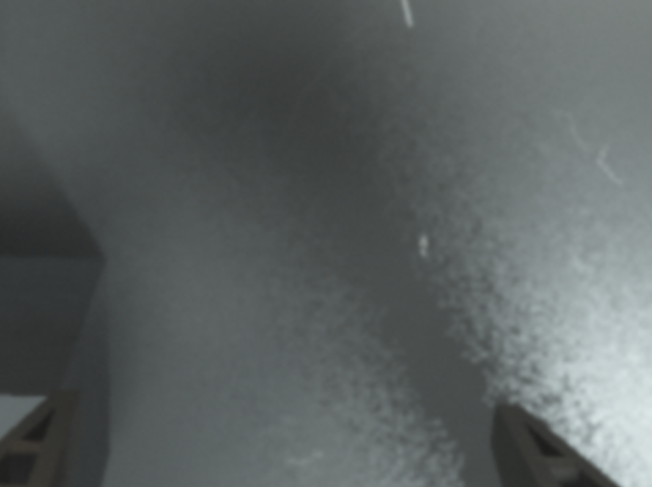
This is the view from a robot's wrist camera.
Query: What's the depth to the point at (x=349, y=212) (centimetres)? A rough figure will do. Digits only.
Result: 22
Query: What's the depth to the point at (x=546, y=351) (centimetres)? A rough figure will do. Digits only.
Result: 23
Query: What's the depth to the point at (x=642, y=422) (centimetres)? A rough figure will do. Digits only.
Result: 24
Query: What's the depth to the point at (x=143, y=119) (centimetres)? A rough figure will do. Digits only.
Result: 21
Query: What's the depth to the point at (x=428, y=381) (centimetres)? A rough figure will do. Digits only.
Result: 24
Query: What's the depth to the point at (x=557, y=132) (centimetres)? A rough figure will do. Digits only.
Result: 22
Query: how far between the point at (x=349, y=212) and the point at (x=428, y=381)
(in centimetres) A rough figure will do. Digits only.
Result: 4
